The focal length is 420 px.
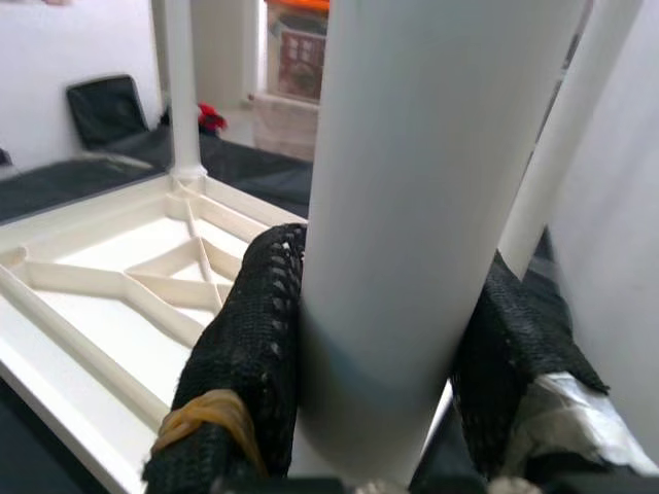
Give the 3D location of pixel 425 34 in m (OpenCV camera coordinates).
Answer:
(0.012, -0.026, 0.051)

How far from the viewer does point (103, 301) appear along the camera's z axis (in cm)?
41.7

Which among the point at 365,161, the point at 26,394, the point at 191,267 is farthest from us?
the point at 191,267

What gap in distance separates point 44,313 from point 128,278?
7.5 centimetres

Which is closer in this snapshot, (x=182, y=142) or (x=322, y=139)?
(x=322, y=139)

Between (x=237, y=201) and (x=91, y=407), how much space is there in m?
0.342

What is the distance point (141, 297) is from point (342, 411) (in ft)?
1.284

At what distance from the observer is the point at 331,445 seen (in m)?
0.078

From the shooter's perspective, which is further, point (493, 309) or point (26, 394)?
point (26, 394)

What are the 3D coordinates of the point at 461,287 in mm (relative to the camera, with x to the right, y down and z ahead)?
(20, 7, 62)

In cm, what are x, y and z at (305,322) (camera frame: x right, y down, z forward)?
(-0.4, 1.3, 7.0)

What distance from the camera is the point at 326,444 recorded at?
0.078m

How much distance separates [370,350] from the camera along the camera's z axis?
0.212 ft

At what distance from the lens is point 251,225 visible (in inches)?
22.20

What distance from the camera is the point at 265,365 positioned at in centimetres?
5.8

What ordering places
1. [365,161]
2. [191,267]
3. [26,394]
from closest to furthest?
[365,161] → [26,394] → [191,267]

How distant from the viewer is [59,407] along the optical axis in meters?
0.310

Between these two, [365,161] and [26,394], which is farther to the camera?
[26,394]

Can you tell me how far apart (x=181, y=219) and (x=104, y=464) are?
14.44 inches

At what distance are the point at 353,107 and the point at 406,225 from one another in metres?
0.017

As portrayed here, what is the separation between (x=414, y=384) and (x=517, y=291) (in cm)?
2.3

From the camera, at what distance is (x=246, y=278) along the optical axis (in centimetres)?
7.2

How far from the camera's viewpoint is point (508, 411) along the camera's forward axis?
62 millimetres
